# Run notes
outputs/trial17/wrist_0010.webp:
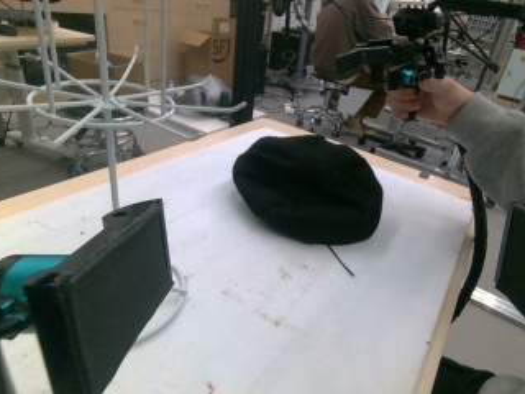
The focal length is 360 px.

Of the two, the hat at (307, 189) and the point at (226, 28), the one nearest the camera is the hat at (307, 189).
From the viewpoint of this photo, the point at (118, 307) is 7 centimetres away.
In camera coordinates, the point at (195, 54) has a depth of 295 centimetres.
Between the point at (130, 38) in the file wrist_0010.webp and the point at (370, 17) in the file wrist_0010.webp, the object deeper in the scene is the point at (130, 38) in the file wrist_0010.webp.
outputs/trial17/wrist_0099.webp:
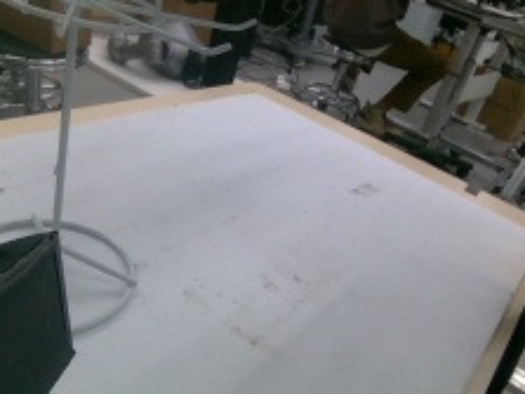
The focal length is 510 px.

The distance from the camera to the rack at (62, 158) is 35 centimetres.
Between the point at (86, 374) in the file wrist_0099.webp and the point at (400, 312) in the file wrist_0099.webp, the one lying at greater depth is the point at (400, 312) in the file wrist_0099.webp.
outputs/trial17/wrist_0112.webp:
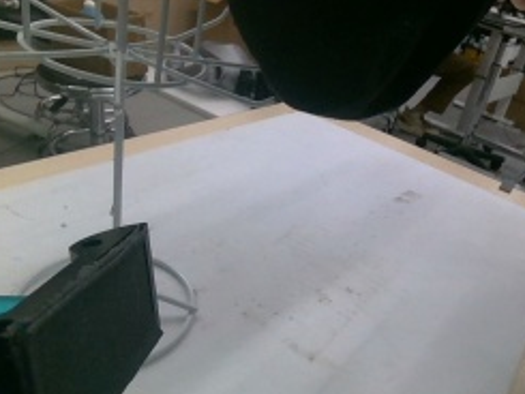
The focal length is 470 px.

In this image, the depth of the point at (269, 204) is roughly 56 centimetres.
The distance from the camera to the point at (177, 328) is 37 centimetres.
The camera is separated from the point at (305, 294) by 43 centimetres.
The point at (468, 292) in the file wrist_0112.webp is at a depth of 46 centimetres.
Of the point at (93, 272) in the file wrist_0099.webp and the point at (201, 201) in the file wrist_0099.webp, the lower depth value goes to the point at (93, 272) in the file wrist_0099.webp.
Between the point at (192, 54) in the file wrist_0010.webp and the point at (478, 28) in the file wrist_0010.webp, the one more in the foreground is the point at (478, 28) in the file wrist_0010.webp.
